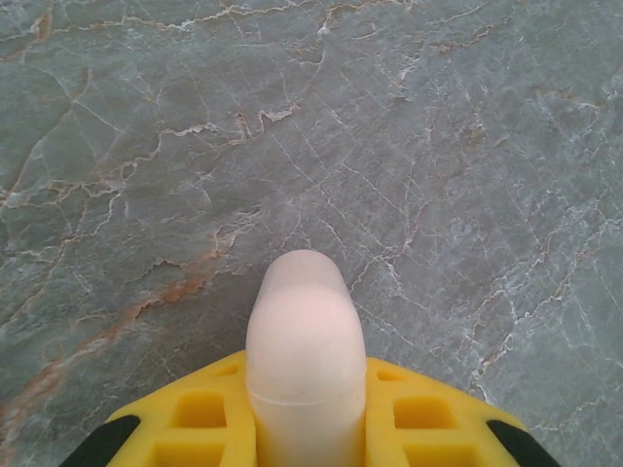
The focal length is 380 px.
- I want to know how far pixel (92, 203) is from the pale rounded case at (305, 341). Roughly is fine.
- 3 inches
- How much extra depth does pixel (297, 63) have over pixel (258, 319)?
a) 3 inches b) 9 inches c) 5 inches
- a) 3 inches
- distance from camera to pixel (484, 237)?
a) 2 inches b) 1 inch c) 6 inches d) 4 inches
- c) 6 inches
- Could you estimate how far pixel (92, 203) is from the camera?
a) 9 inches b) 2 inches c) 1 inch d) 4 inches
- d) 4 inches
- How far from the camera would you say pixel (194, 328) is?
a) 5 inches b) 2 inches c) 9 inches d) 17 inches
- a) 5 inches
